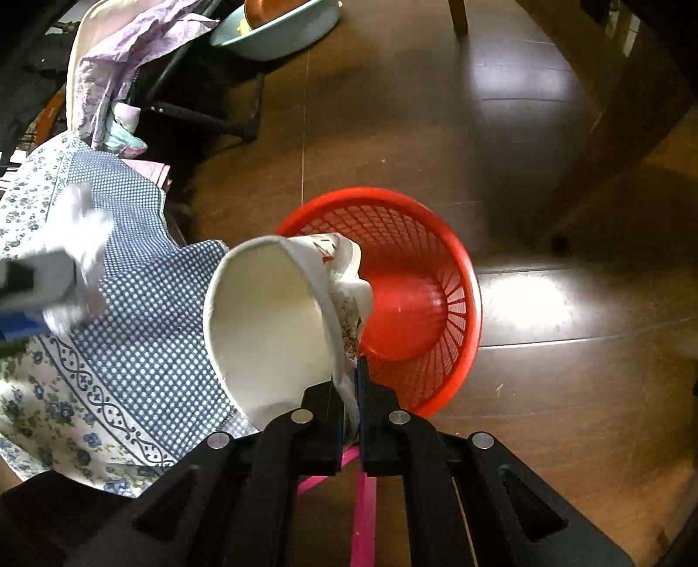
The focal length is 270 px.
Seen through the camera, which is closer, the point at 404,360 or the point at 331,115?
the point at 404,360

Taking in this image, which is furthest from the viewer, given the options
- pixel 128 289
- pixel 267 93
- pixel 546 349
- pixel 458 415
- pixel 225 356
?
pixel 267 93

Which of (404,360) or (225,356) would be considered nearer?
(225,356)

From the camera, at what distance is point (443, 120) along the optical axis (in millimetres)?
350

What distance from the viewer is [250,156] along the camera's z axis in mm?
504

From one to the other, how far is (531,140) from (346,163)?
312 millimetres

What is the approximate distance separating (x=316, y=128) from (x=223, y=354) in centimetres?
48.5

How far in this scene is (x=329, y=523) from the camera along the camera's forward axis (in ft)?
1.321

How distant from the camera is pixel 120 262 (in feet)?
0.796

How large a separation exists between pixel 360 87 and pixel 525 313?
493 millimetres

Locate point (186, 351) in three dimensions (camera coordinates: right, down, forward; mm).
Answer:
(-146, 48, 205)

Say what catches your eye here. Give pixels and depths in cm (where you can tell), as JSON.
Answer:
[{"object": "floor", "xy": [501, 152], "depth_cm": 31.5}, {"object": "tablecloth", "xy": [144, 349], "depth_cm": 17.2}, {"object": "cup", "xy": [271, 322]}, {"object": "basket", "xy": [418, 297], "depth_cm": 35.2}, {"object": "bag", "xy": [83, 248]}, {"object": "light blue basin", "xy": [279, 26]}]

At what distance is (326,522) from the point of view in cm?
40.6

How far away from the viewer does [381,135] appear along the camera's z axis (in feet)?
1.281

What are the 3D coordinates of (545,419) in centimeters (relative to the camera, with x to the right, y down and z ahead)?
(27.7, 17.2, 27.7)

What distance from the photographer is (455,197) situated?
0.344 metres

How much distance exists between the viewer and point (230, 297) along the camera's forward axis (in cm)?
10.1

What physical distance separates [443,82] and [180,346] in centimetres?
55.6
